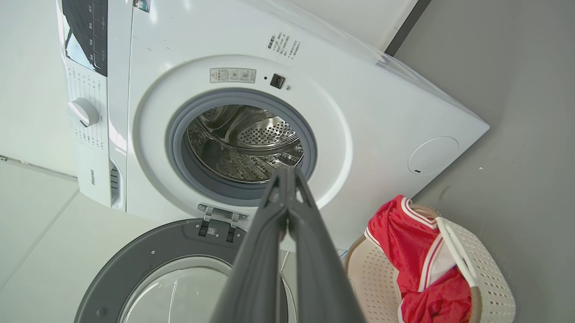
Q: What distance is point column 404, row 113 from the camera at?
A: Maybe 45.2 cm.
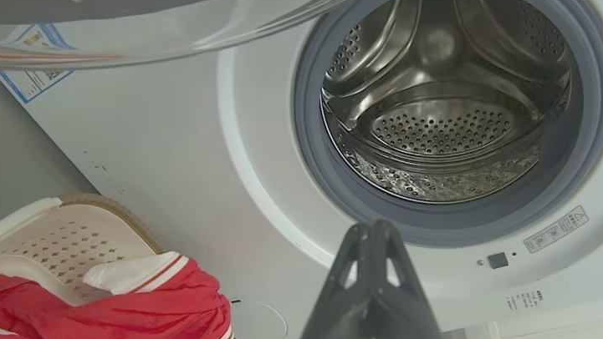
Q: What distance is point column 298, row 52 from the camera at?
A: Maybe 45.0 cm.
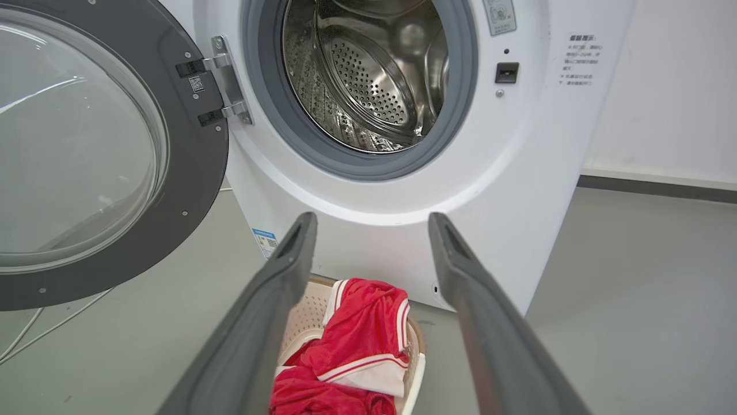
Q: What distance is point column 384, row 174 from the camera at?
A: Maybe 46.1 cm.
